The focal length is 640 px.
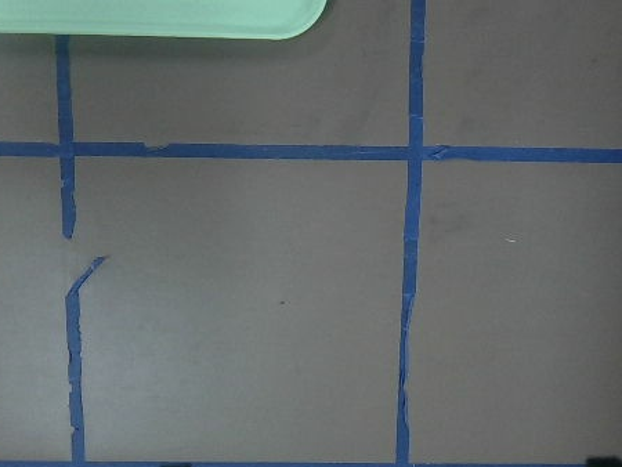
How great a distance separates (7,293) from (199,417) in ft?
0.543

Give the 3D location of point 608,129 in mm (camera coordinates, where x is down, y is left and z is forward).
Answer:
(-74, -211, 447)

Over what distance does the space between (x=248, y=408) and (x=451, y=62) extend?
0.950 feet

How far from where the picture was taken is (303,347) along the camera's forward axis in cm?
47.2

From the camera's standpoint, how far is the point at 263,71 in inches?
17.60

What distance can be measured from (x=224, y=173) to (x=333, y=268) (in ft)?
0.339

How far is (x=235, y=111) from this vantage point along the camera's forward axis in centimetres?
45.1

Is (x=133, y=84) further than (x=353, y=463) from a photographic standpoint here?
No

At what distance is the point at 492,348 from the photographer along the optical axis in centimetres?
46.9

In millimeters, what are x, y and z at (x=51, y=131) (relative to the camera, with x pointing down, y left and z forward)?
(-71, 180, 455)

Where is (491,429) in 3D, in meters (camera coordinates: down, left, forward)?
(0.148, -0.136, 0.477)

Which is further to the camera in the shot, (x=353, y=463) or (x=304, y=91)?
(x=353, y=463)

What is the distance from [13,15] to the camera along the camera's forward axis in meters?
0.443

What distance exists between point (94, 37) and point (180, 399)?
264 mm

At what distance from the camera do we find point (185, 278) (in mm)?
467

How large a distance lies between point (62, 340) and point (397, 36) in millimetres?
323

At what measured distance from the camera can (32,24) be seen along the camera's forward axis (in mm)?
443

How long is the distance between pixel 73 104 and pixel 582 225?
0.370 meters

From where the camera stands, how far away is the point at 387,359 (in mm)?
472

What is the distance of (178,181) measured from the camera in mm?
458
